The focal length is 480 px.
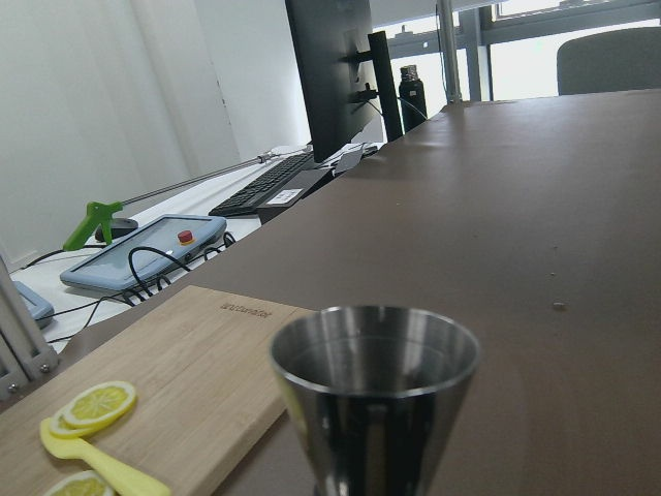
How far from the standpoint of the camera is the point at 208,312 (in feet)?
1.718

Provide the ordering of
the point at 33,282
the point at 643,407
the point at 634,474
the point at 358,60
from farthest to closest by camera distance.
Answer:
the point at 358,60 > the point at 33,282 > the point at 643,407 > the point at 634,474

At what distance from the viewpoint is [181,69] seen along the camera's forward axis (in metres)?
2.326

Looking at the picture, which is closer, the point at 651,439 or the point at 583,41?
the point at 651,439

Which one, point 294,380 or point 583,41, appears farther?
point 583,41

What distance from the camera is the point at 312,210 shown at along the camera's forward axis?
0.803 m

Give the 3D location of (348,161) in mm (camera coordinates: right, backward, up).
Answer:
(44, -1208, 224)

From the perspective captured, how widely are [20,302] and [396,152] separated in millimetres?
754

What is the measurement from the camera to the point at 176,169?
101.09 inches

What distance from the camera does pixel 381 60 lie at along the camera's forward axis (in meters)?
1.069

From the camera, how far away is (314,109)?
2.994ft

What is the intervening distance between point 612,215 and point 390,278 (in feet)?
0.923

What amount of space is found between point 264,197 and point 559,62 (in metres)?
1.560

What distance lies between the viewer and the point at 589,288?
1.492ft

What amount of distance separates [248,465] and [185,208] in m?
1.013

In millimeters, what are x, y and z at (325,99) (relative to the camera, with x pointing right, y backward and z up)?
(-10, -955, 300)

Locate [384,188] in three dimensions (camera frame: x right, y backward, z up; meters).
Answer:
(0.092, -0.826, 0.107)

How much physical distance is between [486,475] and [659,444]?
0.108 metres

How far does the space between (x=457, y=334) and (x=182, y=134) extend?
8.244ft

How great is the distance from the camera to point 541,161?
79.3cm

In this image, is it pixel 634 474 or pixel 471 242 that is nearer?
pixel 634 474

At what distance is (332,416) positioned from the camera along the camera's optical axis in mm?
163

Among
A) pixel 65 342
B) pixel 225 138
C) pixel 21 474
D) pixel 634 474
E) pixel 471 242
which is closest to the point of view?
pixel 634 474
